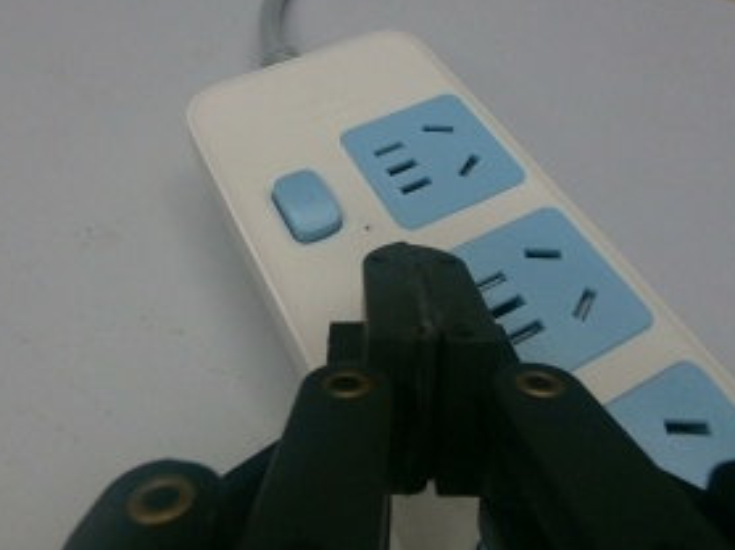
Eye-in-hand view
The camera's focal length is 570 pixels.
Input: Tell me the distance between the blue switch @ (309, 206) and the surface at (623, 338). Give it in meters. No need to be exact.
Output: About 0.07 m apart.
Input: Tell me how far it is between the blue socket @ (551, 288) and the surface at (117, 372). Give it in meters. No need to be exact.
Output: Estimated: 0.10 m.
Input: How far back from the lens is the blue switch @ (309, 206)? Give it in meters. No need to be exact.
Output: 0.12 m, roughly.
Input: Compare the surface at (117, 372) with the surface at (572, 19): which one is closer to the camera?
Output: The surface at (117, 372) is nearer the lens.
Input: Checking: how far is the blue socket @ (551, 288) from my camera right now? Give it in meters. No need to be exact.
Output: About 0.12 m.
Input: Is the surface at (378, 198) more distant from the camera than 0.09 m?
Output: yes
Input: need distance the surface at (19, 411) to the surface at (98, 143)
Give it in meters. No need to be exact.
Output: Best guess: 0.09 m.
